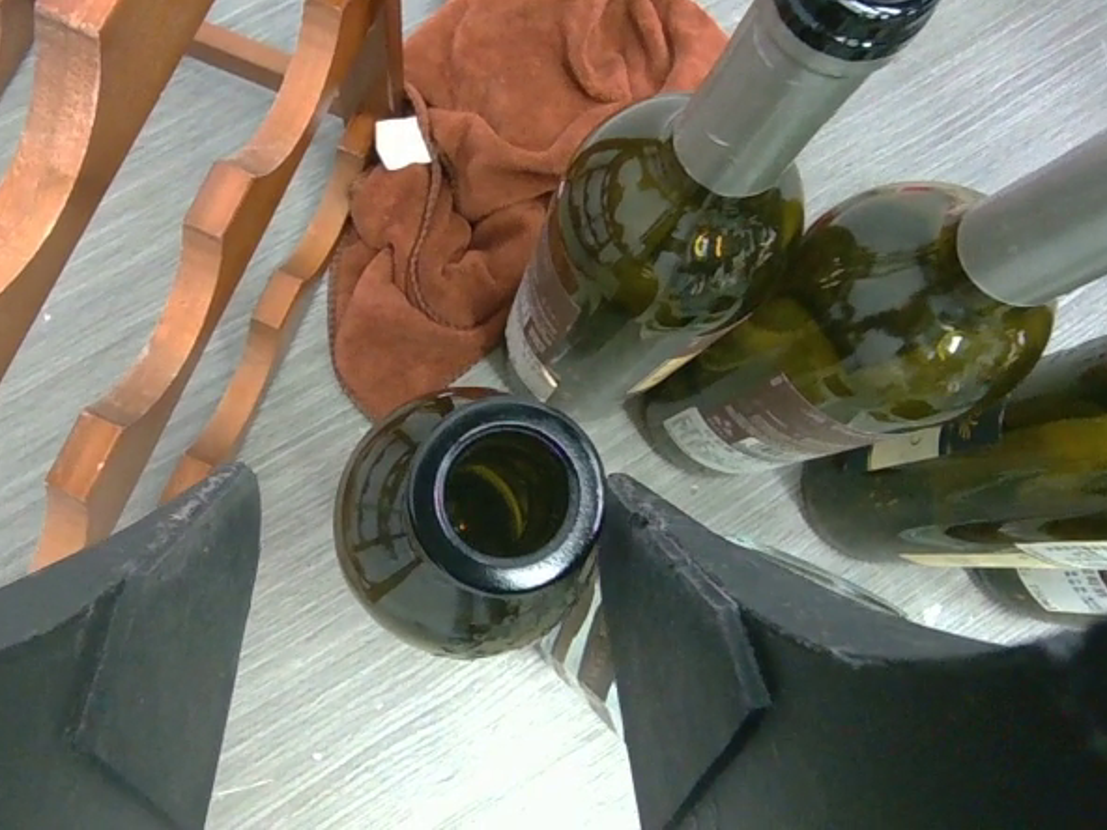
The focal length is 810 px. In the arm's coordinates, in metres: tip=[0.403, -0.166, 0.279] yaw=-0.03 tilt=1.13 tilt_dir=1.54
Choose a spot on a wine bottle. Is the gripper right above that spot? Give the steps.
Wine bottle: at (896, 335)
Spot straight below the gripper: (423, 483)
Offset right in the picture ≈ 0.129 m
Offset up in the picture ≈ 0.049 m
Picture right, in the arm's axes = (cos(yaw), sin(yaw)) = (cos(-0.03), sin(-0.03)) = (1.000, -0.030)
Picture up, in the arm's axes = (-sin(yaw), cos(yaw)) = (0.030, 1.000)
Move = offset right × picture right + offset up × picture up = 0.129 × (1.000, -0.030) + 0.049 × (0.030, 1.000) = (0.130, 0.045) m
Goal = tip + move = (0.403, -0.166) + (0.130, 0.045) = (0.533, -0.121) m
Distance to move = √(0.130² + 0.045²) = 0.138 m
Lined up (within 0.02 m)? 0.138 ≥ 0.02, so no
